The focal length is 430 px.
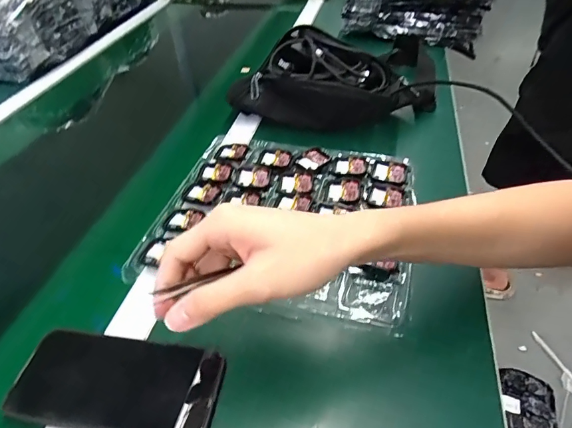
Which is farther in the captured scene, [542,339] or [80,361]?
[542,339]

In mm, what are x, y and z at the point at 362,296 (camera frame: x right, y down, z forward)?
(71, 77, 405)

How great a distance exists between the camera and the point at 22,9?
0.82 metres

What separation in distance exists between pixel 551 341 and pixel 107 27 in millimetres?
1421

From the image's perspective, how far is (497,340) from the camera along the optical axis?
1.16 metres

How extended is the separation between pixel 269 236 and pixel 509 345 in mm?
1103

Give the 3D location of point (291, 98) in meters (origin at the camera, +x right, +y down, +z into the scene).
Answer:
(0.008, -0.167, 0.620)

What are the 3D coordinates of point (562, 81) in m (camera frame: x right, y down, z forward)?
(0.533, -0.256, 0.834)

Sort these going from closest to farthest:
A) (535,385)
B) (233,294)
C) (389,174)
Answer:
(233,294) → (389,174) → (535,385)

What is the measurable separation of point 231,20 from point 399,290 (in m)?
1.17

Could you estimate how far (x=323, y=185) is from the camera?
0.54m

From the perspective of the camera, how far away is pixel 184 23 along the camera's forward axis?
1387 millimetres

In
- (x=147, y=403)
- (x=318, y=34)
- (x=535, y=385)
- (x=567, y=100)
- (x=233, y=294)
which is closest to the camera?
(x=233, y=294)

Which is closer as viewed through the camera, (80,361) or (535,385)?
(80,361)

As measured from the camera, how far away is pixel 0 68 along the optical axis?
32.67 inches

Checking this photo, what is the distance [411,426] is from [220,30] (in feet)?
4.13

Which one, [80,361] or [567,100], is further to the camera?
[567,100]

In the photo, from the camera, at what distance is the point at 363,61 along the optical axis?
63.5 centimetres

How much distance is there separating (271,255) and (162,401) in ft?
0.47

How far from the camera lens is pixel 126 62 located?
1.19 meters

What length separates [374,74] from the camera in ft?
2.09

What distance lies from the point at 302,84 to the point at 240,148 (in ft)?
0.40

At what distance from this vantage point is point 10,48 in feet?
2.67
